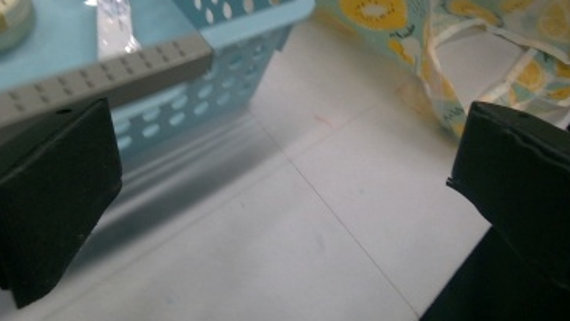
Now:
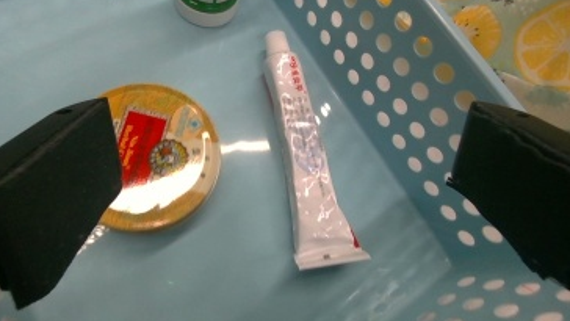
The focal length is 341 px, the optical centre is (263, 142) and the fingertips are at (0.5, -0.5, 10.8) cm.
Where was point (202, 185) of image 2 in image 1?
[2, 9]
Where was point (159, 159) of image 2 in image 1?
out of view
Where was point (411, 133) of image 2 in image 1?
out of view
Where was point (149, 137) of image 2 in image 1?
out of view
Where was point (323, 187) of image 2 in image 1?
[122, 24]
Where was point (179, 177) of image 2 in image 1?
out of view
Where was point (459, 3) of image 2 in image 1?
out of view
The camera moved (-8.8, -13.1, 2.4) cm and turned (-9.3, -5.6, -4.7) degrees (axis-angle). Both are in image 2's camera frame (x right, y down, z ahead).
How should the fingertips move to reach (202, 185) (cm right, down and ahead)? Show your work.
Same point in image 1: (2, 9)
Lens distortion: small
Corrected for the turn = (2, 9) rotated by (9.3, 5.6, 4.7) degrees = (46, -68)
Shift in y = -68 - 185 = -253 px
Pixels from centre = -68 - 142 = -210 px
Depth = (focal length * move down - pixels from centre * move ahead) / shift = (341 * (-13.1) - (-210) * 2.4) / (-253) = (-4467.1 - (-504)) / (-253) = -3963.1 / (-253) = 15.7 cm
Right of the camera = (x - centre x) * depth / focal length = (202 - 263) * 15.7 / 341 = -2.8 cm
Down from the camera = (y - centre y) * depth / focal length = (185 - 142) * 15.7 / 341 = 2.0 cm
Offset = (right, down, depth) - fingertips = (-2.8, 2.0, 15.7) - (0.5, -0.5, 10.8) = (-3.3, 2.5, 4.9) cm
Between the fingers? no
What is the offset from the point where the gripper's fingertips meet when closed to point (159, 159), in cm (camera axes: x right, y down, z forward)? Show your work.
Same point in image 1: out of view, so can't triangulate
Estimated depth: about 15.5 cm
Right of the camera = (x - centre x) * depth / focal length = (159 - 263) * 15.5 / 341 = -4.7 cm
Down from the camera = (y - centre y) * depth / focal length = (159 - 142) * 15.5 / 341 = 0.8 cm
Offset = (right, down, depth) - fingertips = (-4.7, 0.8, 15.5) - (0.5, -0.5, 10.8) = (-5.2, 1.3, 4.7) cm
Between the fingers? no
